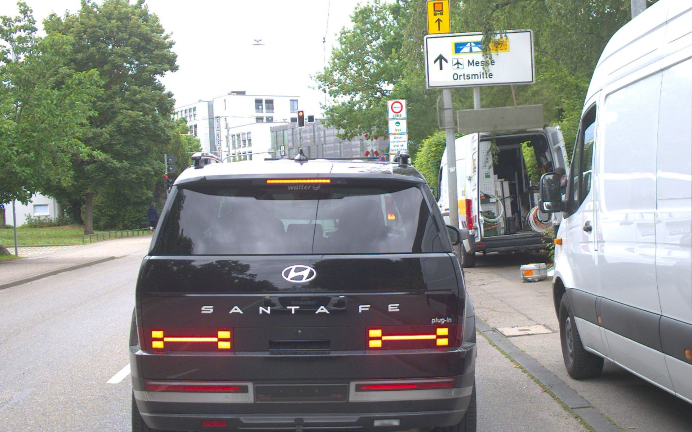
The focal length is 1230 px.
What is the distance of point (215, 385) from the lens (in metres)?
5.99

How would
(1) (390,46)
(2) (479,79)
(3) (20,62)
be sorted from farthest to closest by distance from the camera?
(1) (390,46), (3) (20,62), (2) (479,79)

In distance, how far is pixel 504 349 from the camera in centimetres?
1226

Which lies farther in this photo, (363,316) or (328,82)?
(328,82)

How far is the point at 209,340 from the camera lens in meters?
6.02

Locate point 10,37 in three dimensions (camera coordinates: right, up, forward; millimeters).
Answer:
(-9475, 4922, 35145)

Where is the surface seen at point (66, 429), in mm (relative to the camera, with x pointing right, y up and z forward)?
(-1837, -1436, 8177)

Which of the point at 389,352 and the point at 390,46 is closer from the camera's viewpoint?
the point at 389,352

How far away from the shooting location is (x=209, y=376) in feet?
19.7

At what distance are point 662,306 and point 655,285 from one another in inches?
5.8

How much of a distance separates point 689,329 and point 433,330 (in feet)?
4.69

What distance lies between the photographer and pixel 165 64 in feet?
194

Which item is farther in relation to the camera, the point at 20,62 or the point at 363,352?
the point at 20,62

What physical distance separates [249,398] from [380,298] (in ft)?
2.60

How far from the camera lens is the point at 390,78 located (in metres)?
63.4

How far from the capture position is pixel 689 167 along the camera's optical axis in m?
6.28

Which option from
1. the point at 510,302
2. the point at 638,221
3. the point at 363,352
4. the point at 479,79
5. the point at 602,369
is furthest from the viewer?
the point at 479,79

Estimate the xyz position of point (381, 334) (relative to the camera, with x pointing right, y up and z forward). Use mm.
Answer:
(181, -590, 5963)

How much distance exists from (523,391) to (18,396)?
3908 mm

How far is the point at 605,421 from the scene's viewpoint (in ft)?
26.7

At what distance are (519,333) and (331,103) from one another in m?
52.5

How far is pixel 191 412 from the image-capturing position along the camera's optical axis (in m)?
5.87

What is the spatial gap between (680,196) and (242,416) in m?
2.55
